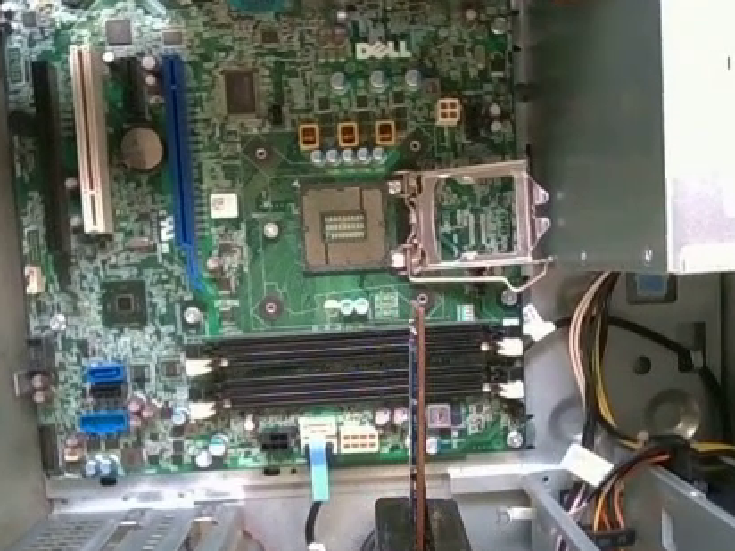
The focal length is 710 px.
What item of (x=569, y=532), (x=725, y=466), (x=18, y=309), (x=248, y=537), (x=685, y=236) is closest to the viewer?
(x=685, y=236)

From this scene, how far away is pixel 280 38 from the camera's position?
34.8 cm

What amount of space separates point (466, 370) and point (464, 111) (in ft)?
0.415

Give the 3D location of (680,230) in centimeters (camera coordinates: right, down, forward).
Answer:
(9.3, -1.3, 21.0)

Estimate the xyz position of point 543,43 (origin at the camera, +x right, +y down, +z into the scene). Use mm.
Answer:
(81, -107, 334)

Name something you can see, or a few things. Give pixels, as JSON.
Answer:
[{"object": "ram", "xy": [420, 411]}]

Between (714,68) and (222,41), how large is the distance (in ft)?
0.740

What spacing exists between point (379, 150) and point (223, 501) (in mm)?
198

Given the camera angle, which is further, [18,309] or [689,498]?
[18,309]

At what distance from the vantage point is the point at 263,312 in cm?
35.0

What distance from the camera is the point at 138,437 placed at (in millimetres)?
349

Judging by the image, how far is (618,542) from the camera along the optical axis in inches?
12.99

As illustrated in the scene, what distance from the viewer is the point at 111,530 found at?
12.84 inches

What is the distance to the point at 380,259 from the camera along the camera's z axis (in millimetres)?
347

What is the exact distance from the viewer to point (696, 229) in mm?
211

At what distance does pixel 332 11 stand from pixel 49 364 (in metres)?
0.219

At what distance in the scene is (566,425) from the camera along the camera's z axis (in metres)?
0.366

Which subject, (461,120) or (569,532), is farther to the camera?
(461,120)
